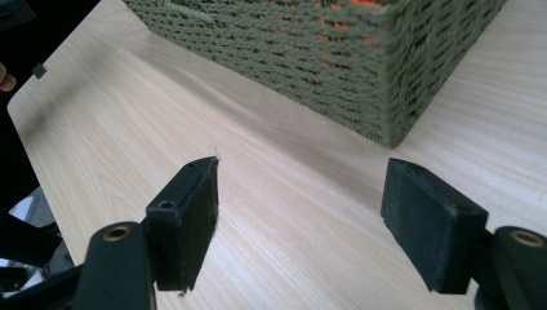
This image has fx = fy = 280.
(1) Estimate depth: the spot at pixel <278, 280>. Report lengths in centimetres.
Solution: It's about 19.1 cm away.
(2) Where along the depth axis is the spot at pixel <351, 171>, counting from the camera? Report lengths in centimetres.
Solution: It's 20.0 cm away.
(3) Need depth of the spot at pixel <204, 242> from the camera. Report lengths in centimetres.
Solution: Depth: 8.4 cm.
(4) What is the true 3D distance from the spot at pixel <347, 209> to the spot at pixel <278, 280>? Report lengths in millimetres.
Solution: 68 mm
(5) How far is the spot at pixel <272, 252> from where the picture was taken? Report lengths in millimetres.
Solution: The camera is 200 mm from the spot at pixel <272, 252>.
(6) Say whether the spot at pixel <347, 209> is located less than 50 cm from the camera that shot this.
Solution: Yes.
